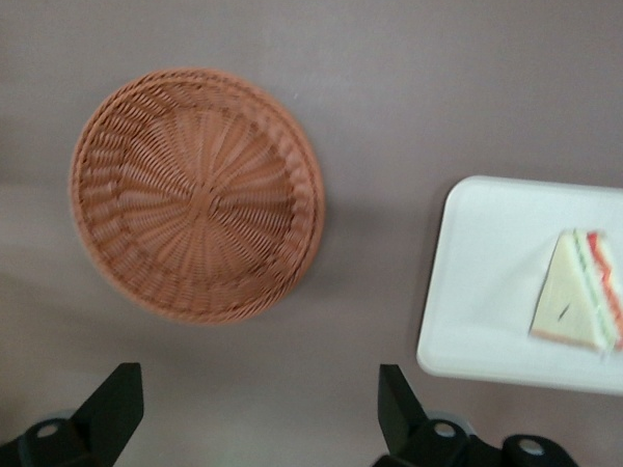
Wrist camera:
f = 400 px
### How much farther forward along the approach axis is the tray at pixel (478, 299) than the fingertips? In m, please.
0.346 m

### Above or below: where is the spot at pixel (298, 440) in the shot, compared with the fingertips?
below

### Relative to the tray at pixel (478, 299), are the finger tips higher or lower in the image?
lower

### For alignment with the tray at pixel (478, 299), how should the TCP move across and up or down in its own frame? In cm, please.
right 25.3 cm; down 8.2 cm

